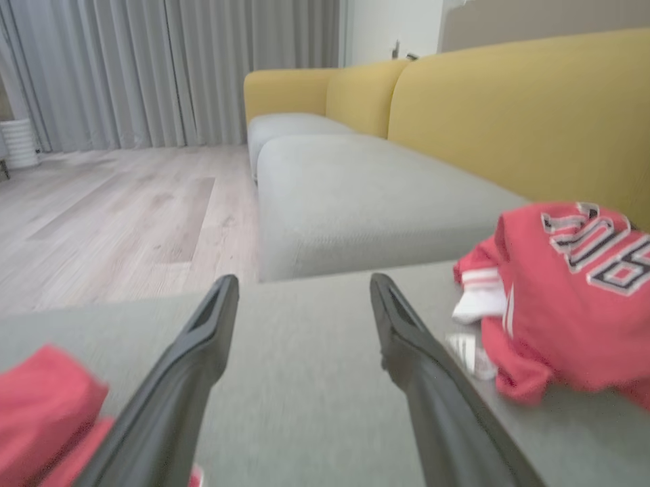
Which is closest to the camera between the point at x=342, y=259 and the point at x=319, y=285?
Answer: The point at x=319, y=285
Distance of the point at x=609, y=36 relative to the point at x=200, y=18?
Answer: 315.0 cm
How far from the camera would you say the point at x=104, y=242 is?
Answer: 124.5 cm
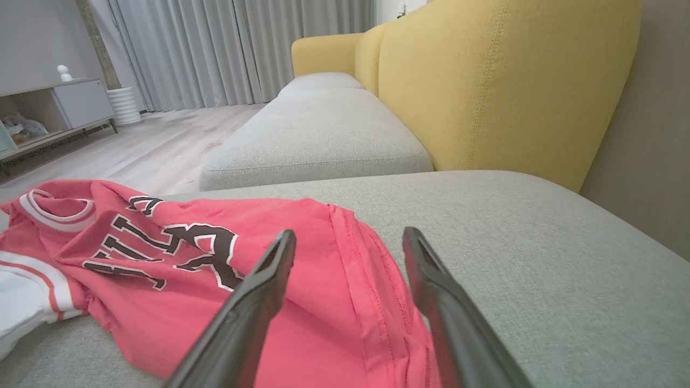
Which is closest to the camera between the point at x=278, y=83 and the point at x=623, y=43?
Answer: The point at x=623, y=43
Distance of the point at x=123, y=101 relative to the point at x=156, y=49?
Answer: 88.4 cm
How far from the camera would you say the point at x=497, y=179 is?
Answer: 41.0 cm
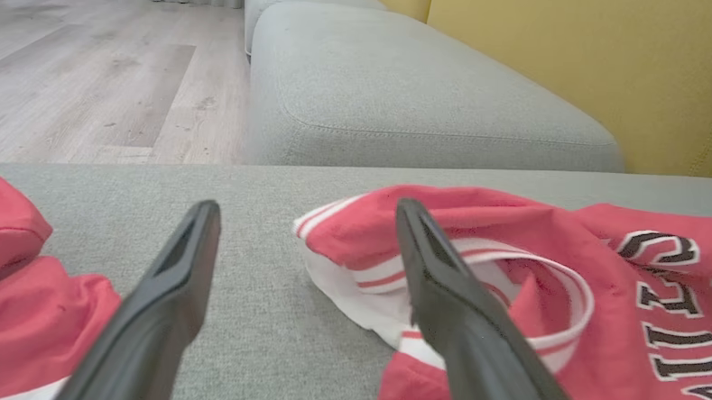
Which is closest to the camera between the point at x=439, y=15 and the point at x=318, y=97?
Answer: The point at x=318, y=97
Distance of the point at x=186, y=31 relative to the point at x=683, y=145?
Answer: 234.1 cm
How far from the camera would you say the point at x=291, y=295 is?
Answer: 23.3 cm
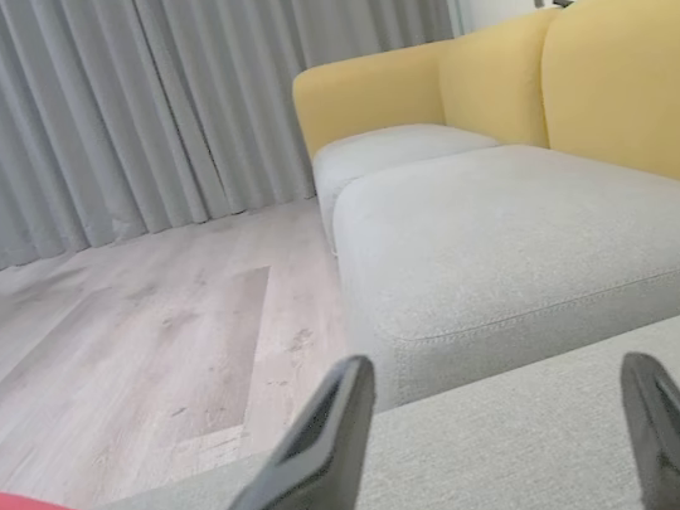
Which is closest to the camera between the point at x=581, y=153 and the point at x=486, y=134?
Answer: The point at x=581, y=153
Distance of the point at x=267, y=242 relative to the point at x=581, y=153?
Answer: 160.8 cm
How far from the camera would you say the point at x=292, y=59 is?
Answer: 350.1 cm
